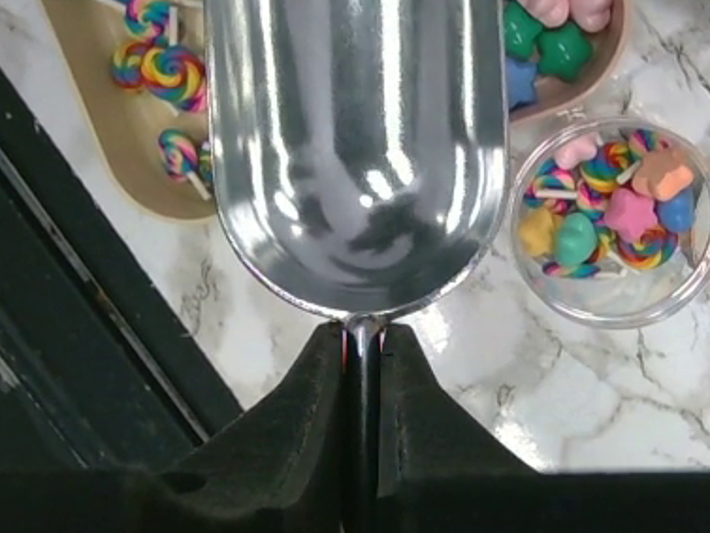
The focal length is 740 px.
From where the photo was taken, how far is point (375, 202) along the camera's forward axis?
14.0 cm

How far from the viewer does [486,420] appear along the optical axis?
1.237ft

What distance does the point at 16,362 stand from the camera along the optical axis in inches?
16.27

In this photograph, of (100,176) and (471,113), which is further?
(100,176)

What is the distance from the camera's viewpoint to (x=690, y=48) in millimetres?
309

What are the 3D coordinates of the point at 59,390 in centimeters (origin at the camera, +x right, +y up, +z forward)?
(-16.1, -6.7, 41.4)

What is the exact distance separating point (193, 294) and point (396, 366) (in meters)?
0.282

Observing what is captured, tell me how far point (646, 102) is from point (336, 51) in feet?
0.729

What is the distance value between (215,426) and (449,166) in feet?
0.992

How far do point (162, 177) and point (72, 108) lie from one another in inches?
2.39

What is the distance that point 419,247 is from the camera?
140 mm

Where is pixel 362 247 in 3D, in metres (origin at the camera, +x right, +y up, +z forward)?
(0.002, 0.004, 0.140)

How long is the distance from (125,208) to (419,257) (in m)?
0.269

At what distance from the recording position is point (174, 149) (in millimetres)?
344

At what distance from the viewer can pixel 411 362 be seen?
11.8 centimetres

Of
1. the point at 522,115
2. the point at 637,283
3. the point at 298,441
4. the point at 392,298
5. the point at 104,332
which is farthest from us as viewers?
the point at 104,332

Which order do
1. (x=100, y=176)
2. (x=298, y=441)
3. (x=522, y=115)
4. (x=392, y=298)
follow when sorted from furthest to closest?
(x=100, y=176) → (x=522, y=115) → (x=392, y=298) → (x=298, y=441)

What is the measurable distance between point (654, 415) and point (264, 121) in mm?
294

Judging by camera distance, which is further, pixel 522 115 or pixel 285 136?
pixel 522 115

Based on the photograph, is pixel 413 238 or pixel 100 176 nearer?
pixel 413 238

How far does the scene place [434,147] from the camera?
0.142 meters

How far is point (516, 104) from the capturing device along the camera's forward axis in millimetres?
315

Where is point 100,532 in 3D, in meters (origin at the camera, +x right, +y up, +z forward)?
(-0.011, -0.012, 0.034)
